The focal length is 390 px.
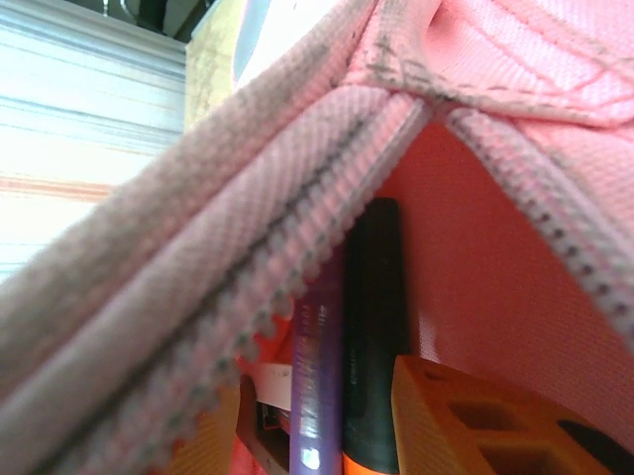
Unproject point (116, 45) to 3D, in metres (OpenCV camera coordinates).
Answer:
(-0.304, -0.292, 0.593)

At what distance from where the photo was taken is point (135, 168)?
0.601 metres

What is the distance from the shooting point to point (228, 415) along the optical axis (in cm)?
8.5

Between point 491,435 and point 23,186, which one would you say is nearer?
point 491,435

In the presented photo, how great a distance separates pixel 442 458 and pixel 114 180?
62.3cm

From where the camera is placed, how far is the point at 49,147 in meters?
0.534

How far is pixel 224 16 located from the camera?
1.670 feet

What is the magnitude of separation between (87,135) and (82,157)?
1.38 inches

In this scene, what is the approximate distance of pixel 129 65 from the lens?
606mm

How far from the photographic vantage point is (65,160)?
54.6 centimetres

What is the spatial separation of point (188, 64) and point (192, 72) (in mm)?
29

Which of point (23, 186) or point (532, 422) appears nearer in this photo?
point (532, 422)

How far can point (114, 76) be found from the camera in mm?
593

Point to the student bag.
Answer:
(515, 89)

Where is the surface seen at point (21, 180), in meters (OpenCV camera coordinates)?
(-0.389, -0.072, 0.513)

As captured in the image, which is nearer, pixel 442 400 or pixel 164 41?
pixel 442 400

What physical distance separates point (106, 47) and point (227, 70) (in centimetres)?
23.7

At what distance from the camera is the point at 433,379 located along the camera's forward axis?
0.262ft
